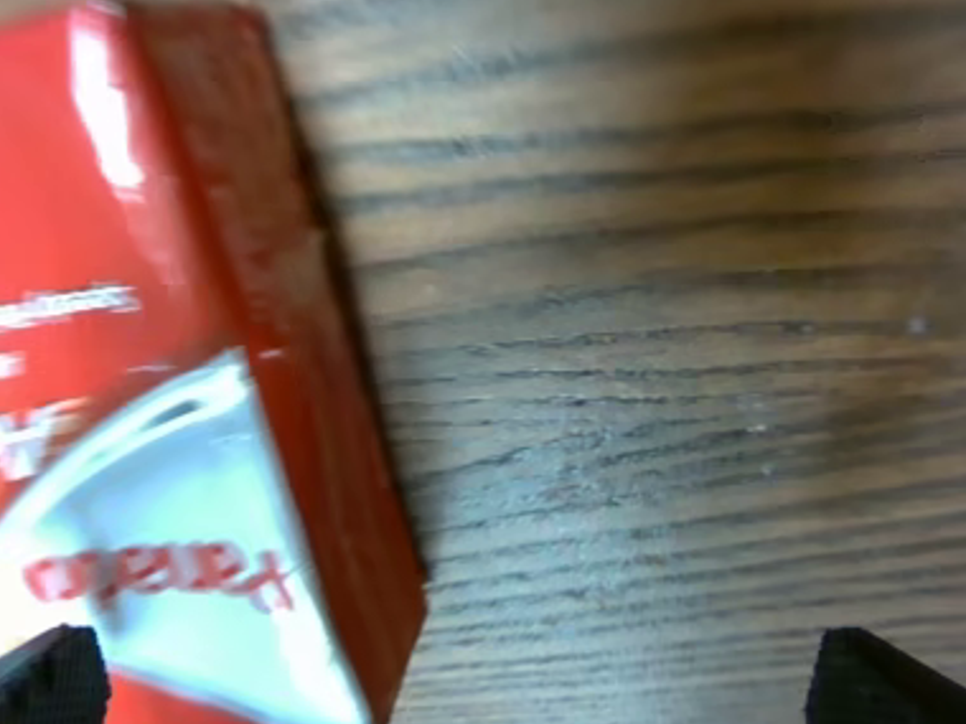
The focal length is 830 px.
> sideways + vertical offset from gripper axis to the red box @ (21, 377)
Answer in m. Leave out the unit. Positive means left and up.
(+0.046, +0.034)
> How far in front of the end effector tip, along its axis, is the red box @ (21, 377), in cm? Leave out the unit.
0.9
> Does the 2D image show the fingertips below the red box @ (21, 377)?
yes
